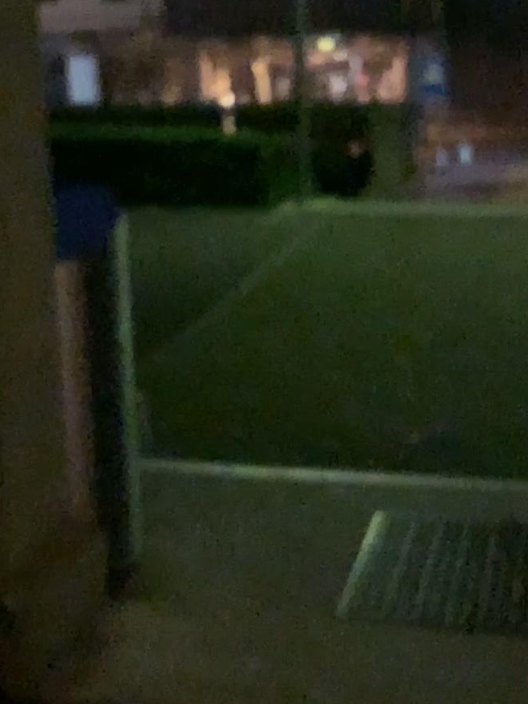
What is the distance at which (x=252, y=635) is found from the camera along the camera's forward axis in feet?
10.7

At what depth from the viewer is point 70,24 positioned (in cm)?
305

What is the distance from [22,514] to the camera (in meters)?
2.96

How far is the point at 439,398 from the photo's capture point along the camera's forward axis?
179 inches

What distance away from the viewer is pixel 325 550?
147 inches

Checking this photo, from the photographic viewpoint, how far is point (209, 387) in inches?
193

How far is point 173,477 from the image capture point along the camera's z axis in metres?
4.35

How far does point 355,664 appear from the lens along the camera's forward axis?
10.1 ft

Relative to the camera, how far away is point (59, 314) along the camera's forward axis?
3.18 metres
